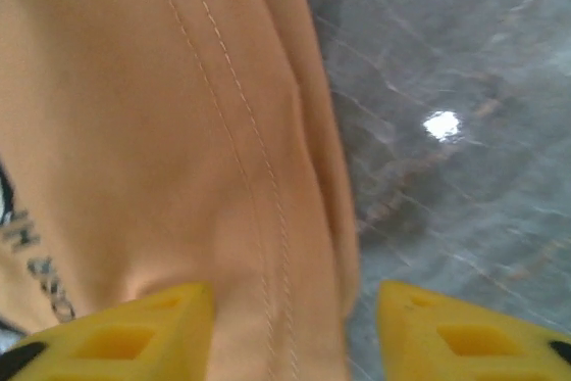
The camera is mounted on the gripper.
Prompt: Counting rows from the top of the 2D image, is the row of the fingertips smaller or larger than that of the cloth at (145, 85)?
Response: Larger

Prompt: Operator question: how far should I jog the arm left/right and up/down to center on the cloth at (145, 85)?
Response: Left: 3.2 centimeters; up: 4.7 centimeters

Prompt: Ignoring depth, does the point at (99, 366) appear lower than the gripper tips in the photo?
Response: Yes

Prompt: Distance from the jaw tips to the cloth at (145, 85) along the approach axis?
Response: 1.4 centimeters

